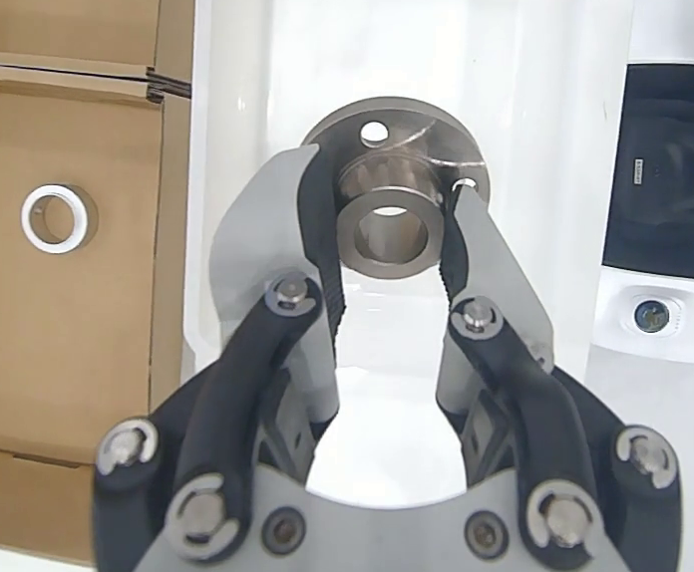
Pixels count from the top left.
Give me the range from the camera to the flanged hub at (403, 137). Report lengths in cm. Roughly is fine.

Approx. 12 cm

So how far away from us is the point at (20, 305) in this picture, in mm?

Approx. 382 mm

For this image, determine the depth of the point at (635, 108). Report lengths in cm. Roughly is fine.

Approx. 61 cm

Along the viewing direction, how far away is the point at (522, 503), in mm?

Approx. 65 mm

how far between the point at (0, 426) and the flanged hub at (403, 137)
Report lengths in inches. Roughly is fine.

Approx. 17 in

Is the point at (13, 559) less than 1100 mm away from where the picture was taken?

Yes

